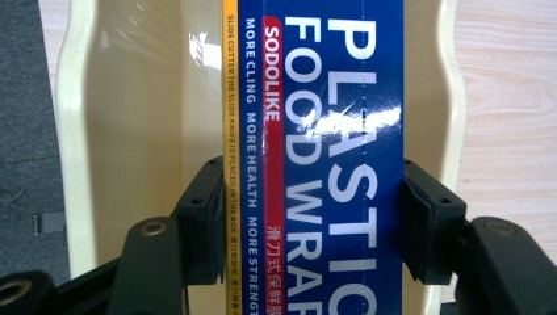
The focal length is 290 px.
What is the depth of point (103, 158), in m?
0.120
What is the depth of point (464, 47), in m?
0.283
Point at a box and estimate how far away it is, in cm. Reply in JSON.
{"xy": [314, 51], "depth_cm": 8.2}
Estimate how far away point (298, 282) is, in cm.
8.5
